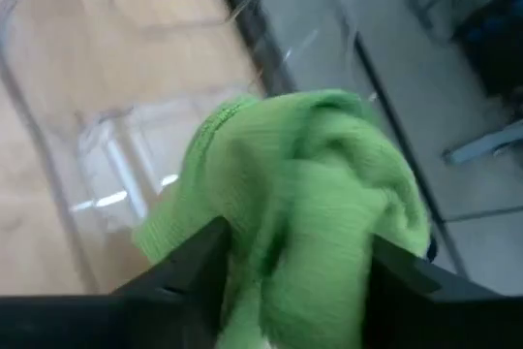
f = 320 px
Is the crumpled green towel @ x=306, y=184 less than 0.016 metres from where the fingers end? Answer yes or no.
no
